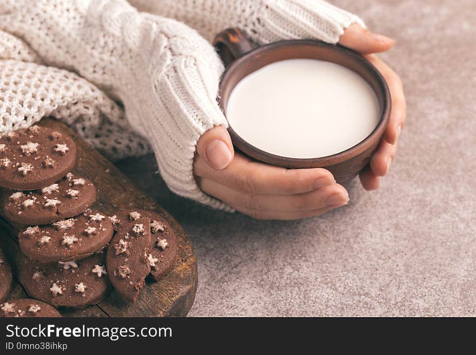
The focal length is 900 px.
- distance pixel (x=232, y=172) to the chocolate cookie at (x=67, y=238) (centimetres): 11.6
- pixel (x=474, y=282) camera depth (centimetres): 63.2
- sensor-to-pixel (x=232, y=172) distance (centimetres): 59.8
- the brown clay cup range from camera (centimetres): 65.3
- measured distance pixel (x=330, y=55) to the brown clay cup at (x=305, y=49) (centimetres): 1.9
